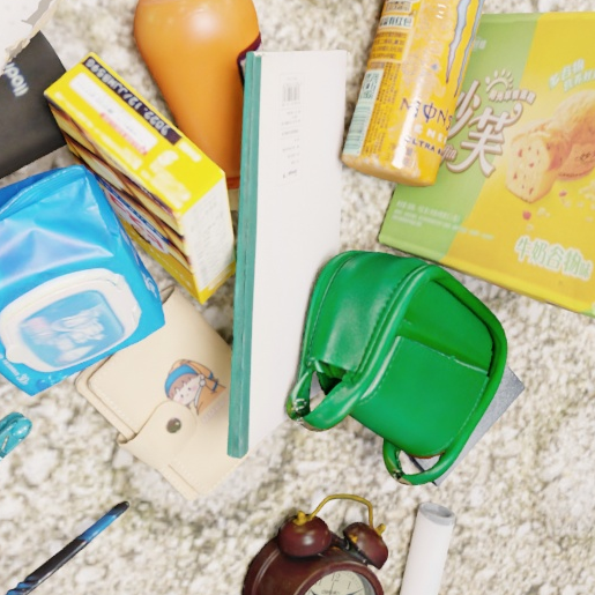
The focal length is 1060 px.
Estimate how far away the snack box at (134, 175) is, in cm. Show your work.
Edges: (45, 91), (233, 268)
True span ≈ 12.8 cm
Span in pixels = √((233 − 45)² + (268 − 91)²) = 258 px
Depth = focal length × true span / span in pixels = 1060 × 12.8 / 258 = 52.6 cm
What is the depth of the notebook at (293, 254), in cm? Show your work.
Edges: (296, 51), (275, 430)
True span ≈ 21.2 cm
Span in pixels = √((296 − 275)² + (430 − 51)²) = 380 px
Depth = focal length × true span / span in pixels = 1060 × 21.2 / 380 = 59.1 cm
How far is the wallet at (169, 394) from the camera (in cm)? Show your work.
Edges: (100, 360), (219, 485)
True span ≈ 10.2 cm
Span in pixels = √((219 − 100)² + (485 − 360)²) = 173 px
Depth = focal length × true span / span in pixels = 1060 × 10.2 / 173 = 62.5 cm
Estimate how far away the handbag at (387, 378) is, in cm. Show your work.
Edges: (451, 274), (390, 474)
True span ≈ 12.4 cm
Span in pixels = √((451 − 390)² + (474 − 274)²) = 209 px
Depth = focal length × true span / span in pixels = 1060 × 12.4 / 209 = 62.9 cm
